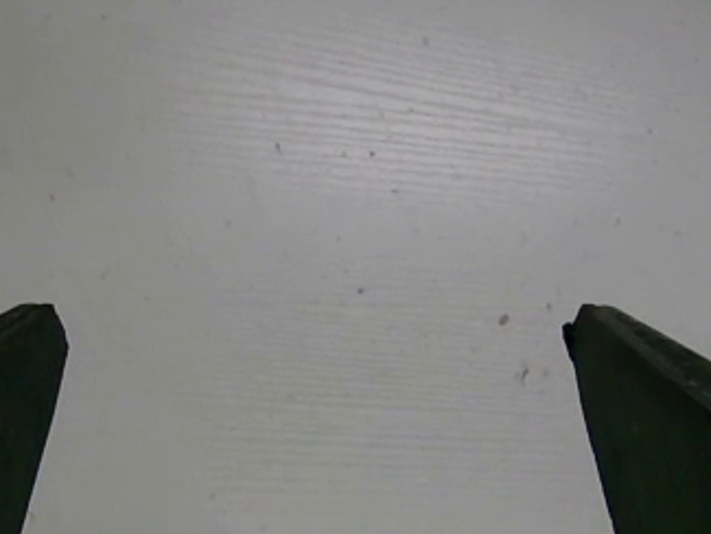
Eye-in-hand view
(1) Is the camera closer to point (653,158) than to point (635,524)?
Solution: no
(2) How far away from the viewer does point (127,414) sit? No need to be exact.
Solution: about 352 millimeters
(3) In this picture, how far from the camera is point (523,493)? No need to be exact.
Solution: about 398 millimeters
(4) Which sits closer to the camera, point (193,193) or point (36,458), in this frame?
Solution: point (36,458)
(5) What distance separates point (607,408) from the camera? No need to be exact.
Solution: about 135 millimeters
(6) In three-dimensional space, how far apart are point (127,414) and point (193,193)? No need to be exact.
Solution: about 96 millimeters
